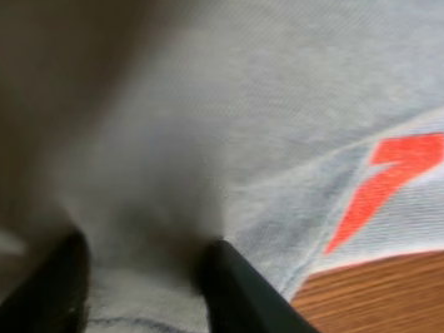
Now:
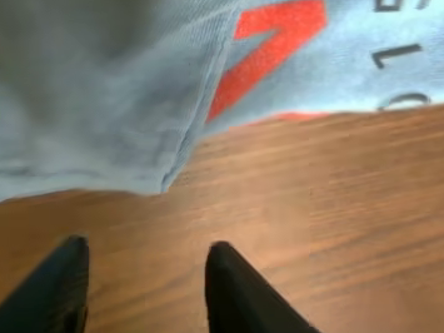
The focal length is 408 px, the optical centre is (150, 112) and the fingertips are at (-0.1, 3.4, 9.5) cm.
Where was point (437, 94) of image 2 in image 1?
out of view
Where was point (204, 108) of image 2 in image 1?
[324, 244]
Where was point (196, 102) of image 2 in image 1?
[317, 237]
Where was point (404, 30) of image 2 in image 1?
out of view
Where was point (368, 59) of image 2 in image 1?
out of view
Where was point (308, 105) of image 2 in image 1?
[422, 241]
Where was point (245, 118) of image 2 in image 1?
[357, 253]
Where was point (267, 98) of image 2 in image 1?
[380, 232]
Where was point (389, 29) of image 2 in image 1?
out of view
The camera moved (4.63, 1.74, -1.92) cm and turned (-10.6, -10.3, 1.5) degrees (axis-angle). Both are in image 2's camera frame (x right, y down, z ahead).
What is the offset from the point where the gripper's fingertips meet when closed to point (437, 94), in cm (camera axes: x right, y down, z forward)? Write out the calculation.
Same point in image 1: out of view, so can't triangulate
Depth ≈ 11.2 cm
Right of the camera = (x - centre x) × depth / focal length = (437 - 150) × 11.2 / 408 = 7.9 cm
Down from the camera = (y - centre y) × depth / focal length = (94 - 112) × 11.2 / 408 = -0.5 cm
Offset = (right, down, depth) - fingertips = (7.9, -0.5, 11.2) - (-0.1, 3.4, 9.5) = (8.0, -3.9, 1.7) cm
Between the fingers? no
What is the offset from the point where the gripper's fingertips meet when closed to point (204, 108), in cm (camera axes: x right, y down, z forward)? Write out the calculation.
Same point in image 1: (324, 244)
Lens distortion: small
Corrected for the turn = (324, 244) rotated by (10.6, 10.3, -1.5) degrees = (412, 167)
Parallax in x = 412 - 204 = 208 px
Pixels from centre = 412 - 150 = 262 px
Depth = (focal length × move right - pixels from centre × move ahead) / parallax = (408 × 4.63 - 262 × (-1.92)) / 208 = (1889.04 - (-503.04)) / 208 = 2392.08 / 208 = 11.5 cm
Right of the camera = (x - centre x) × depth / focal length = (204 - 150) × 11.5 / 408 = 1.5 cm
Down from the camera = (y - centre y) × depth / focal length = (108 - 112) × 11.5 / 408 = -0.1 cm
Offset = (right, down, depth) - fingertips = (1.5, -0.1, 11.5) - (-0.1, 3.4, 9.5) = (1.6, -3.5, 2.0) cm
Between the fingers? no
